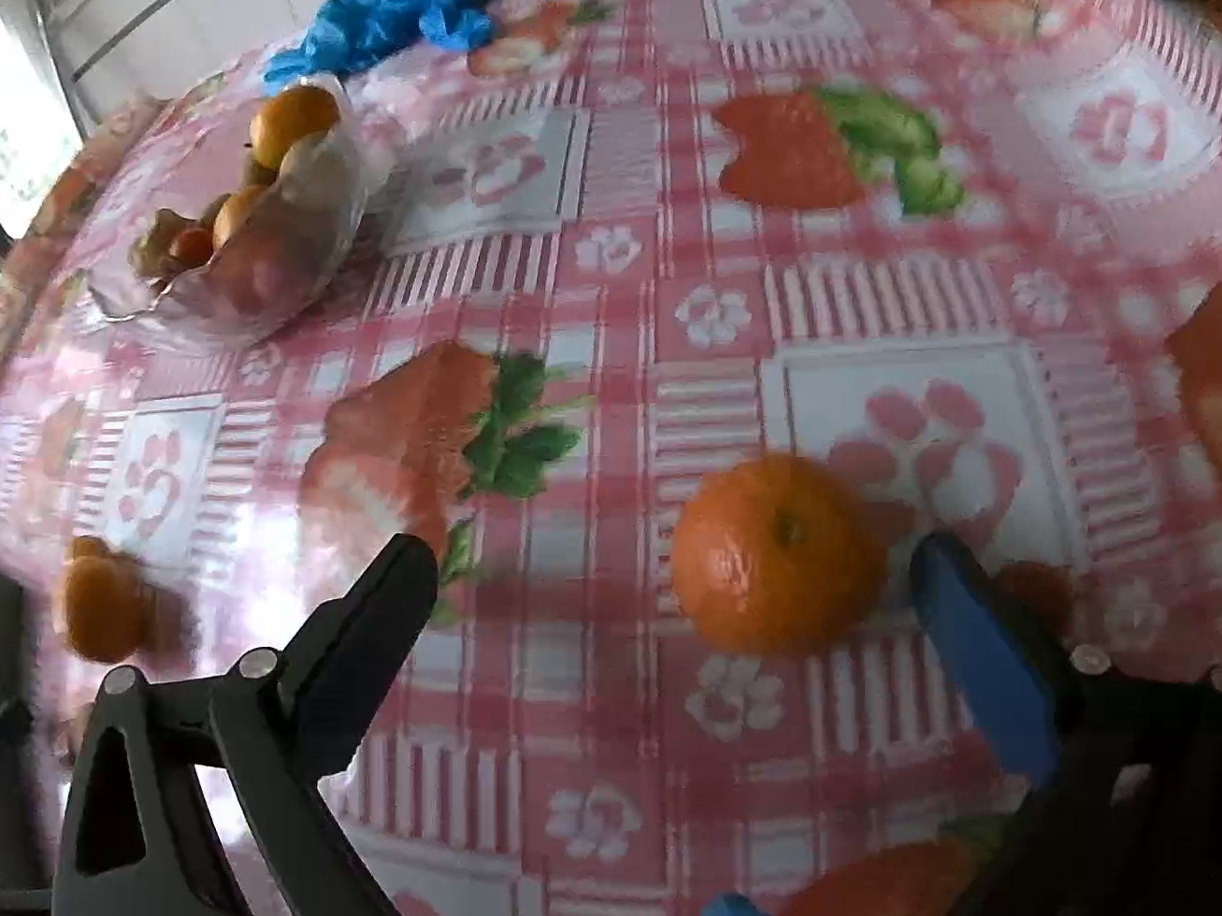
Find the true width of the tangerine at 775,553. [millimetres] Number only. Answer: 37
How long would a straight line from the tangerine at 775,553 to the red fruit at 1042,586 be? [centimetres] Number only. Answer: 7.0
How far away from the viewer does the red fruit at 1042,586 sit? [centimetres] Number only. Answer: 10.3
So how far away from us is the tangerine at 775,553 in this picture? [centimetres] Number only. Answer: 8.7
